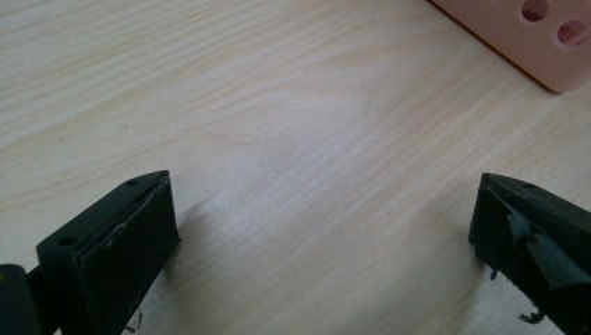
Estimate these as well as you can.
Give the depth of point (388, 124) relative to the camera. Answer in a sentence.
The depth of point (388, 124) is 11.4 cm.
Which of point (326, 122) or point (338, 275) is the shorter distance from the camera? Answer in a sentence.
Comparing point (326, 122) with point (338, 275), the nearer to the camera is point (338, 275).
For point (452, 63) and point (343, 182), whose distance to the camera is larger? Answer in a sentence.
When point (452, 63) and point (343, 182) are compared by camera distance, the farther is point (452, 63).
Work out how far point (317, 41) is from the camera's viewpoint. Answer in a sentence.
The distance between the camera and point (317, 41) comes out to 13.4 cm.
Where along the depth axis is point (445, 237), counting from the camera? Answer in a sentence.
The camera is separated from point (445, 237) by 9.6 cm.
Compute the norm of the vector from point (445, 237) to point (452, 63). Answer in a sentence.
A straight line from point (445, 237) to point (452, 63) would be 7.6 cm long.
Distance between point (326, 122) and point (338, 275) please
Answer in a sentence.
Between point (326, 122) and point (338, 275), the distance is 5.5 cm.
